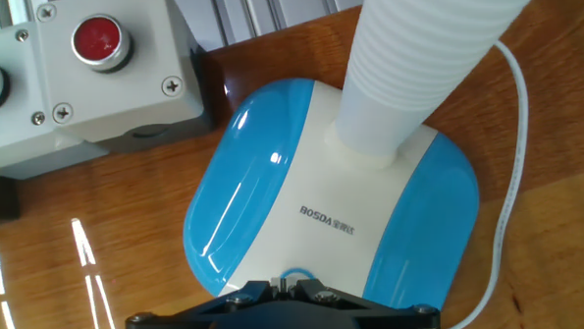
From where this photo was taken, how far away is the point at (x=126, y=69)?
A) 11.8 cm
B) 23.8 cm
B) 23.8 cm
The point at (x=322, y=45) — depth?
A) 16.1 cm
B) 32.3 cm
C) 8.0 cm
B) 32.3 cm
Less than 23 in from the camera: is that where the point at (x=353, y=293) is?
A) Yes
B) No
A) Yes
